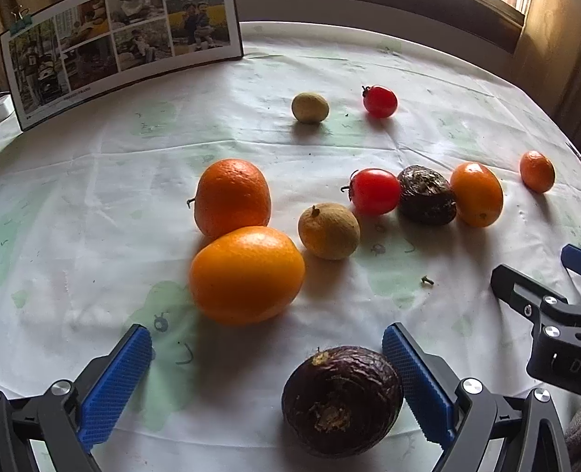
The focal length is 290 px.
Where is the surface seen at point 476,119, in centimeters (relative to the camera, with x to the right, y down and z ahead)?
(21.5, -13.3, 25.5)

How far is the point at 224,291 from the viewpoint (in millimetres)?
91

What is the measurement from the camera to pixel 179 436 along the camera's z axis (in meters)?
0.082

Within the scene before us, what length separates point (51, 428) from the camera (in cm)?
3.8

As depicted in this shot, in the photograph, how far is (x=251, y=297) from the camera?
3.65 inches

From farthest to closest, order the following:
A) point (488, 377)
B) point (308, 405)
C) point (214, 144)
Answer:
point (214, 144), point (488, 377), point (308, 405)

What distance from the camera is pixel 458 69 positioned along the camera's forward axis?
0.368 m

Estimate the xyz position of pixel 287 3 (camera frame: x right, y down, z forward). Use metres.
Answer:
(0.009, -0.551, 0.511)

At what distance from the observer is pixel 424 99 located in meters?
0.259

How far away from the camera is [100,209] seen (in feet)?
0.476

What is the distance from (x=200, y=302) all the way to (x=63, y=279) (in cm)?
9.1

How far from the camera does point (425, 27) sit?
53.7 centimetres

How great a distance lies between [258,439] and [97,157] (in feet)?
0.697

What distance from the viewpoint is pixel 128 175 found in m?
0.163

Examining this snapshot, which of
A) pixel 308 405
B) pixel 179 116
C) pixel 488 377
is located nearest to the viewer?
pixel 308 405

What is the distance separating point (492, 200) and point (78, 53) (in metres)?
0.403

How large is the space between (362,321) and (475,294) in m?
0.070

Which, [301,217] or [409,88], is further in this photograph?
[409,88]

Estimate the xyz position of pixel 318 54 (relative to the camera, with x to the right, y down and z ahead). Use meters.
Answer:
(0.041, -0.232, 0.310)

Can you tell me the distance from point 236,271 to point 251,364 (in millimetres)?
41

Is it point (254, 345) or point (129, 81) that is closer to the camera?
point (254, 345)

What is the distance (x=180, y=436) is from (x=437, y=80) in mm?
442

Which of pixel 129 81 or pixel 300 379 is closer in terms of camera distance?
pixel 300 379
